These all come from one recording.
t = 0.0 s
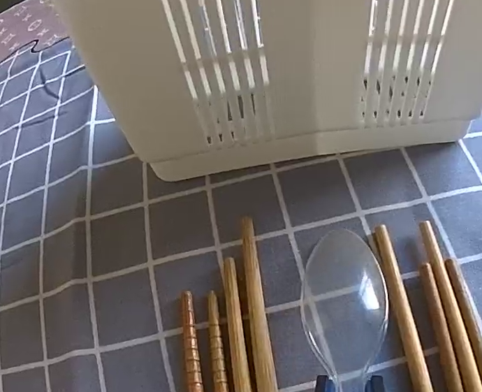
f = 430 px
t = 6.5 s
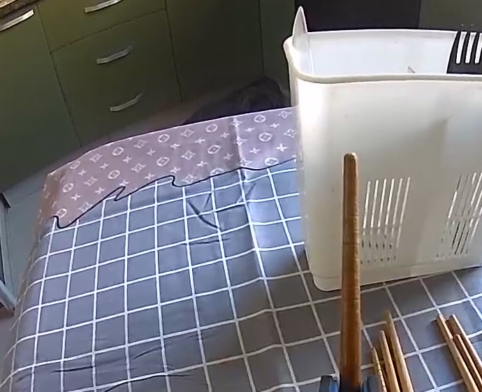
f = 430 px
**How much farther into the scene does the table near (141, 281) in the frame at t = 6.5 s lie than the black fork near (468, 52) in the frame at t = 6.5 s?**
92 mm.

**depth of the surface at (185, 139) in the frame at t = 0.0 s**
152 mm.

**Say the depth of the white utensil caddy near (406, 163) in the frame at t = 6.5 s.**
208 mm.

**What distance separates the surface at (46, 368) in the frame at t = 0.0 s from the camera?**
144 mm.

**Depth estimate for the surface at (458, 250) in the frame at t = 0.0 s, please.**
137 mm.

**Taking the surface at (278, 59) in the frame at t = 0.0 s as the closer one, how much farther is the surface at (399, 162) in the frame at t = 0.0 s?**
39 mm.

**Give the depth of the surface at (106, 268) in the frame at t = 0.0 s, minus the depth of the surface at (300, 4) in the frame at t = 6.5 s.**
-1328 mm.

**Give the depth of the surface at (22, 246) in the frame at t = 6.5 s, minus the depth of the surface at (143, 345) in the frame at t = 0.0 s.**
1348 mm.

